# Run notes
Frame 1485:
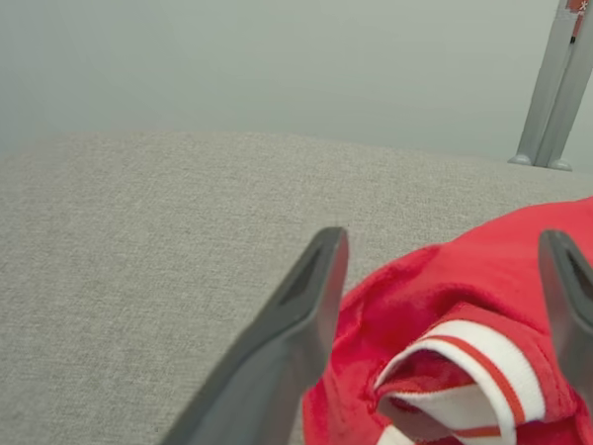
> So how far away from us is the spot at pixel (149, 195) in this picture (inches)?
14.4 in
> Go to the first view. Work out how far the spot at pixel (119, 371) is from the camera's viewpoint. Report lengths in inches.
9.7 in
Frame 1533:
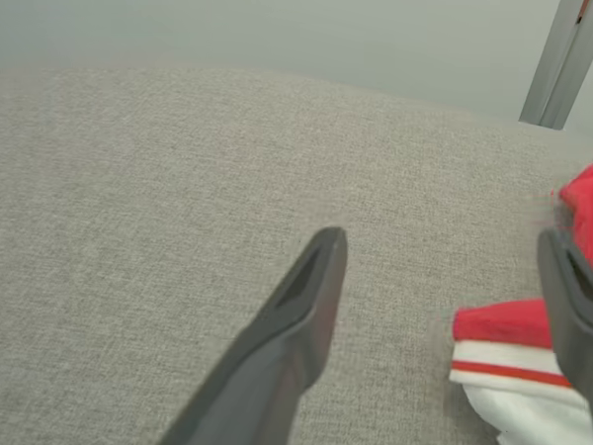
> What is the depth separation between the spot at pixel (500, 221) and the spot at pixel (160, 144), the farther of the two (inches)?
2.1 in
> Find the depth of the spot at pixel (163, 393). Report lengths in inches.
7.8 in
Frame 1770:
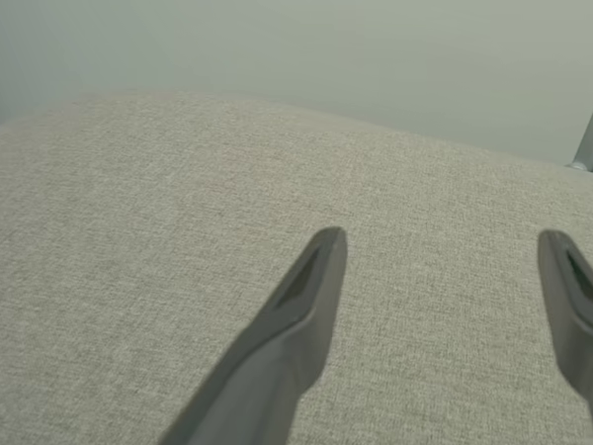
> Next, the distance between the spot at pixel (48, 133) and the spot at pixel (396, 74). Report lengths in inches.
17.3 in
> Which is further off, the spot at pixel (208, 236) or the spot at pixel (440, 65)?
the spot at pixel (440, 65)
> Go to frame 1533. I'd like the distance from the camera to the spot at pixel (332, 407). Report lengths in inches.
7.5 in
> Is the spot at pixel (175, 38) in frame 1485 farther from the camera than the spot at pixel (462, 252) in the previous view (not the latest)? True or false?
true
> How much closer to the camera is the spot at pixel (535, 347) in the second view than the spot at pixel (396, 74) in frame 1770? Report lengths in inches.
19.5 in
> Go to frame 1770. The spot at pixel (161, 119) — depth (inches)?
15.1 in
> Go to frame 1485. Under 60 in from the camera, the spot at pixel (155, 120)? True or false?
true
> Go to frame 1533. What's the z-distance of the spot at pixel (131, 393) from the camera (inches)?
7.8 in
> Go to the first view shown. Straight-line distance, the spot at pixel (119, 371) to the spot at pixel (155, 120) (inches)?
24.9 in
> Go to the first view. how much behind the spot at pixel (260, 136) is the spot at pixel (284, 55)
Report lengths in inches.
9.8 in
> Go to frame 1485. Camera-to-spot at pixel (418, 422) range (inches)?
6.3 in
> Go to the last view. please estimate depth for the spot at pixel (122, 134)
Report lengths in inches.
14.3 in
